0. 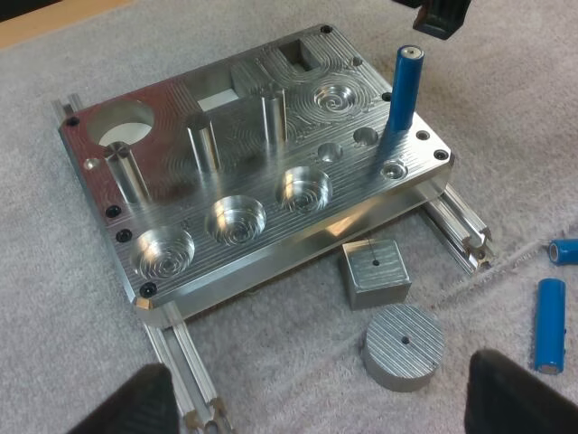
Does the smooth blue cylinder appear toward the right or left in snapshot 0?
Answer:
Right.
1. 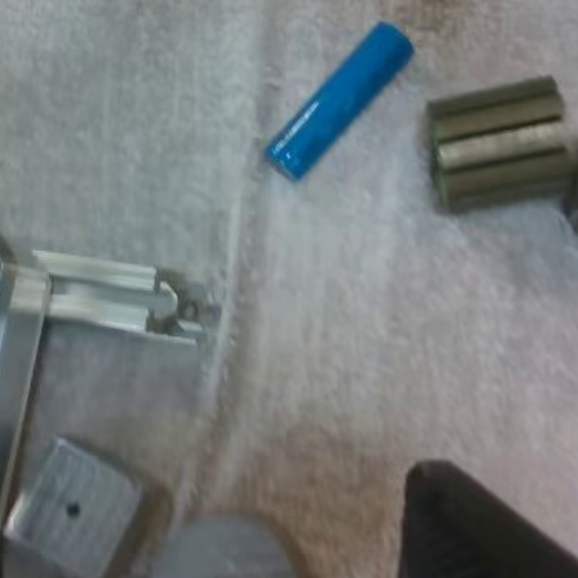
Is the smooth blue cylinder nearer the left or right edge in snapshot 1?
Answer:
Right.
